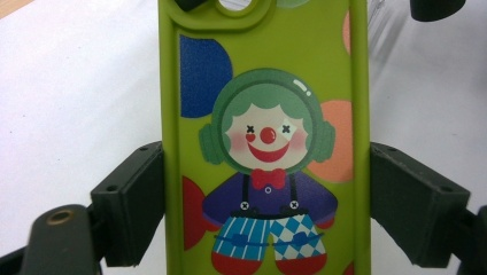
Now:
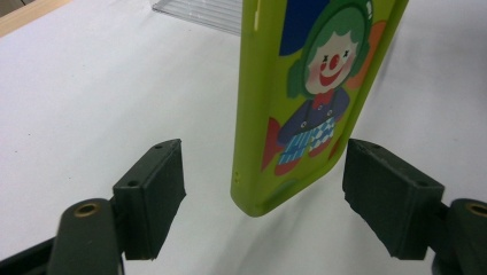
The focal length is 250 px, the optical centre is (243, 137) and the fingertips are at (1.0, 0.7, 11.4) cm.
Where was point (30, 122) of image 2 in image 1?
[25, 103]
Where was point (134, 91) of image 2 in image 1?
[127, 75]
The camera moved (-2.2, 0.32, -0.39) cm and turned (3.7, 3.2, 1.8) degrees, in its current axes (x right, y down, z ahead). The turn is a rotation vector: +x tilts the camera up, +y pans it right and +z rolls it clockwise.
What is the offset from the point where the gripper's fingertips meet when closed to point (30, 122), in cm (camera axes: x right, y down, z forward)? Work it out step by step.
Same point in image 1: (25, 103)
Lens distortion: small
Without the rotation = (25, 103) rotated by (-3.7, -3.2, -1.8) degrees = (0, 125)
Shift in x = 0 − 30 = -30 px
Pixels from centre = 0 − 243 = -243 px
Depth = (focal length × move right − pixels from centre × move ahead) / shift = (250 × (-2.2) − (-243) × (-0.39)) / (-30) = (-550 − 94.77) / (-30) = -644.77 / (-30) = 21.5 cm
Right of the camera ≈ -18.5 cm
Down from the camera ≈ -1.4 cm
Offset = (right, down, depth) − fingertips = (-18.5, -1.4, 21.5) − (1.0, 0.7, 11.4) = (-19.5, -2.1, 10.1) cm
If I closed now, would that point be between the fingertips? no
